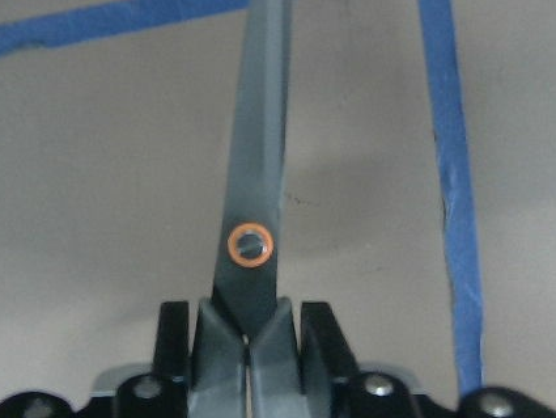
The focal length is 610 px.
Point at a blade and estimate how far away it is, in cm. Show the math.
Pixel: (243, 287)
Endpoints: (236, 109), (285, 111)
Size in pixels = √((285 − 236)² + (111 − 109)²) = 49 px
True size ≈ 1.2 cm
Depth = focal length × true size / size in pixels = 610 × 1.2 / 49 = 14.9 cm
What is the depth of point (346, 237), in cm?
20.9
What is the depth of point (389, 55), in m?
0.195
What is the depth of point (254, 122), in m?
0.146
